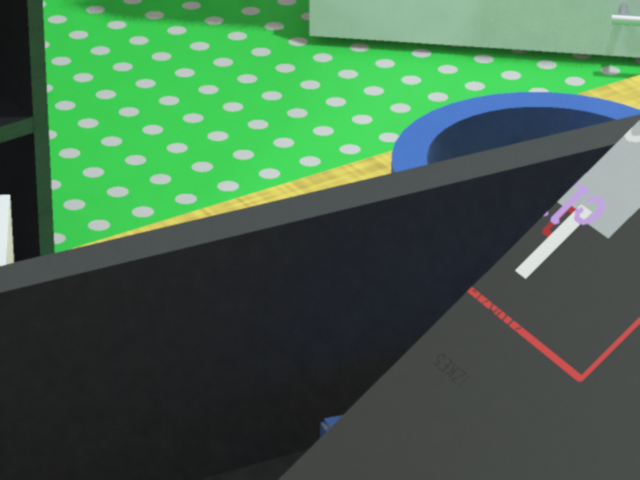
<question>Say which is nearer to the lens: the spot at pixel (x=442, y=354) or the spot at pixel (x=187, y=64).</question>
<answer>The spot at pixel (x=442, y=354)</answer>
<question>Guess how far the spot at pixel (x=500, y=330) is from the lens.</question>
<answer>526 mm</answer>
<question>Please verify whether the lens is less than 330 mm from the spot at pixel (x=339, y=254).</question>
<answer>No</answer>
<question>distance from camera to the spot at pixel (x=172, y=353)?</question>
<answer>661 mm</answer>
